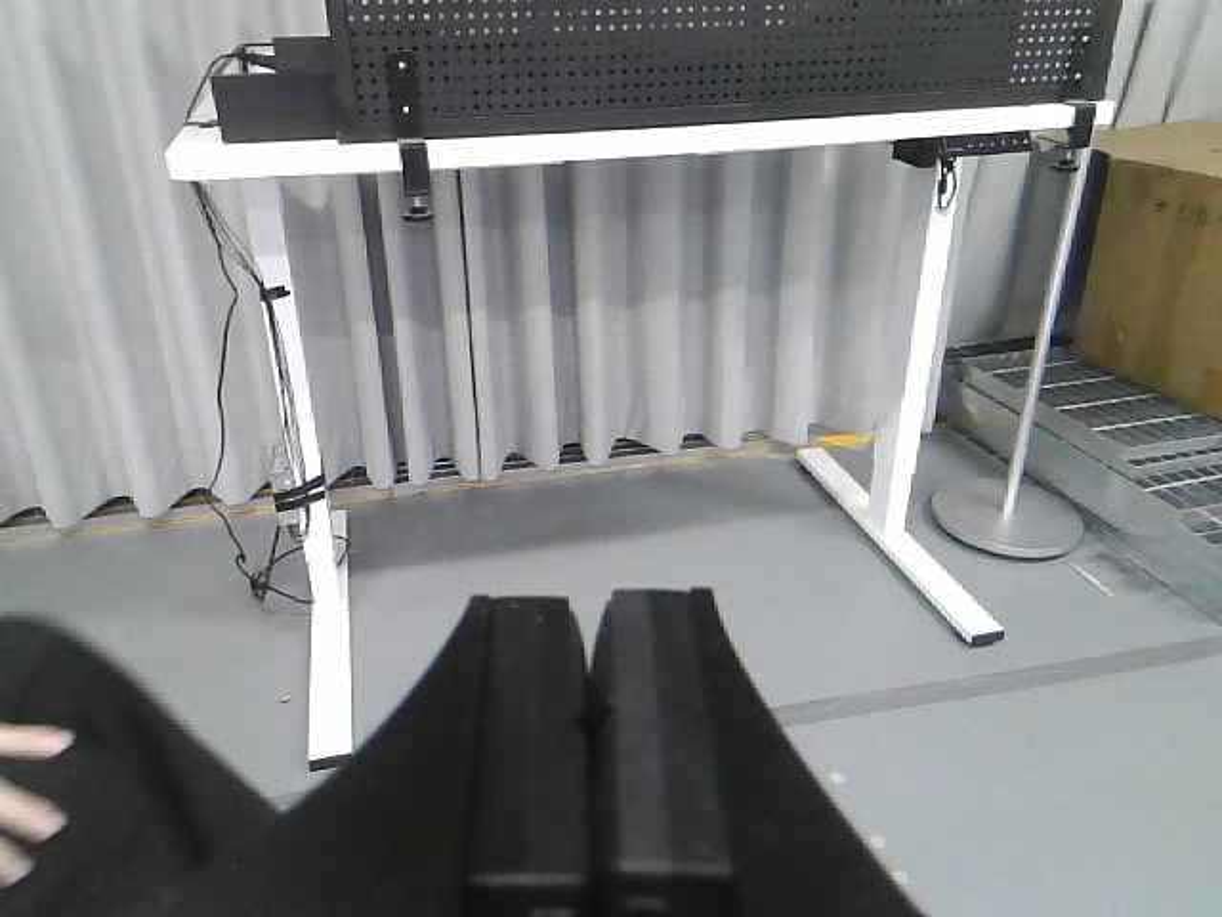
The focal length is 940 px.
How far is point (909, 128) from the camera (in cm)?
118.3
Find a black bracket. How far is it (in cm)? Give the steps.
Pixel: (401, 65)
Edges: (400, 52), (420, 221)
Span in the image = sqrt((420 - 400)^2 + (221 - 52)^2) = 170 px
True span: about 17.9 cm
Distance = focal length * true span / span in the image = 940 * 17.9 / 170 = 99.0 cm
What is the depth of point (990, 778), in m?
1.31
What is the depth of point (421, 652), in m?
1.54
